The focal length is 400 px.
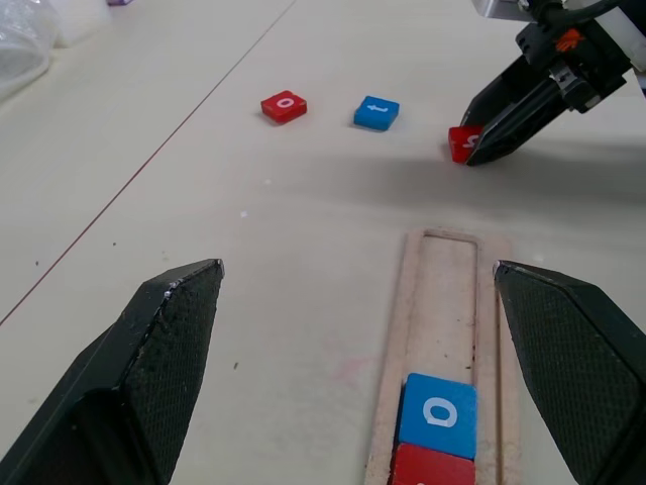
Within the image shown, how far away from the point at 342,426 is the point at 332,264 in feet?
0.29

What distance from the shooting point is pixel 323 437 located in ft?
0.54

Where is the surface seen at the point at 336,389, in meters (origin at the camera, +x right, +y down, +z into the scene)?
(0.006, 0.064, 0.176)

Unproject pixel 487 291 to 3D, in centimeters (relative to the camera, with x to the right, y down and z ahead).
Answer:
(8.7, 2.4, 20.8)

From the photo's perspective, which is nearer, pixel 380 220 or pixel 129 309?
pixel 129 309

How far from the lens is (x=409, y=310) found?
0.20m

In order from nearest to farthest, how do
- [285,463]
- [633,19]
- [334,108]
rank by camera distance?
[285,463] → [633,19] → [334,108]

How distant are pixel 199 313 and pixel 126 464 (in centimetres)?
3.1

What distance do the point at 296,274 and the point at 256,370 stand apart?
5.8 centimetres

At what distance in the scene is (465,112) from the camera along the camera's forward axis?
11.68 inches

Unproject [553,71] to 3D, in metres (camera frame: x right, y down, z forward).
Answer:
(0.133, -0.101, 0.225)

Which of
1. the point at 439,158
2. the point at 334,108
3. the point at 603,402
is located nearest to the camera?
the point at 603,402

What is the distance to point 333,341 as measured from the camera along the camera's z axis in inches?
7.54

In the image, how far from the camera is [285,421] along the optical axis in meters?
0.17

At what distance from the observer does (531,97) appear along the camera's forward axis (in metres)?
0.24

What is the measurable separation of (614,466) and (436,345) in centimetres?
12.8

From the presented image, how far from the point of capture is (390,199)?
25.6 centimetres

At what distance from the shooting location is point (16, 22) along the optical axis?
0.34 metres

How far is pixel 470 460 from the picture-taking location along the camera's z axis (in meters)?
0.15

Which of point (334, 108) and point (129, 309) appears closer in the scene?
point (129, 309)

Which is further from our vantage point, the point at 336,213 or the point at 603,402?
the point at 336,213

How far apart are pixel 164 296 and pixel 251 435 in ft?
0.37

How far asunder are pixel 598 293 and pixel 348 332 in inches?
5.17
